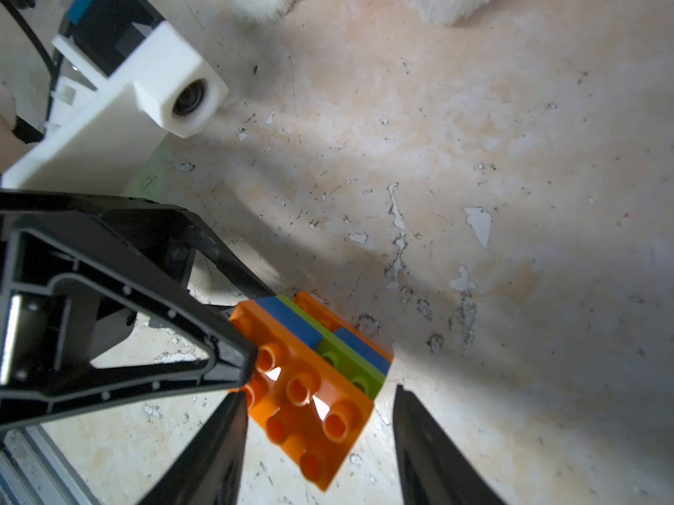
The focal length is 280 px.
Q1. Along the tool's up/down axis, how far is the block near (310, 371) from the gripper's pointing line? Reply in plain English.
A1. A correction of 0.007 m up.

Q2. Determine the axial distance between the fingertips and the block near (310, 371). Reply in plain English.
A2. That'd be 0.007 m.

